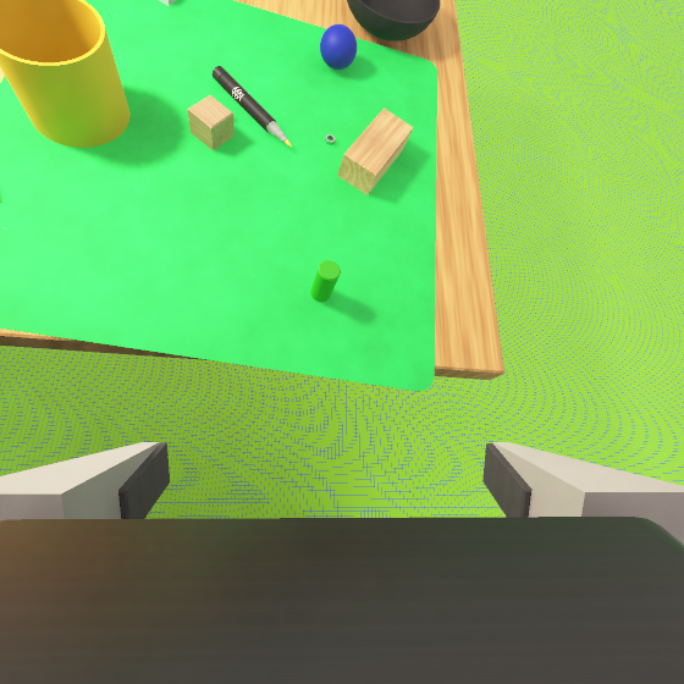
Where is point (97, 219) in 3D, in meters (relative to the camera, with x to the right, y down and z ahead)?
(-0.215, -0.108, 0.360)

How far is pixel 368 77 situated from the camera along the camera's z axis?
498mm

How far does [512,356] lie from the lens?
1.206m

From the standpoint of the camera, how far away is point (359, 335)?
0.380 meters

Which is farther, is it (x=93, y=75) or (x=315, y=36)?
(x=315, y=36)

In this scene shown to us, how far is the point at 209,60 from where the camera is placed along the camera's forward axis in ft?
1.477

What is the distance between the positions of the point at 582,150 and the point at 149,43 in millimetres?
1677

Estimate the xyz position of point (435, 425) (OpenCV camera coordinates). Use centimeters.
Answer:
(24.6, 22.0, 107.9)

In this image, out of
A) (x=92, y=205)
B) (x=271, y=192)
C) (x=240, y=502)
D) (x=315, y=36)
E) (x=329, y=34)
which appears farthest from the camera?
(x=240, y=502)

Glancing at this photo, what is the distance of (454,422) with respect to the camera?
3.592 feet

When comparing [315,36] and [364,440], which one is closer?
[315,36]

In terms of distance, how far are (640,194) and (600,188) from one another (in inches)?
7.34

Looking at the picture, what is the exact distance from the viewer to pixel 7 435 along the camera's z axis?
2.815 ft

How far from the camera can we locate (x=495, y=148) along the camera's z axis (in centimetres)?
148.9

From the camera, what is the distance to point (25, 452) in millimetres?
855

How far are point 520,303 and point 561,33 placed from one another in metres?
1.446

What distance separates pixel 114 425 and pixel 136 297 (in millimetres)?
691
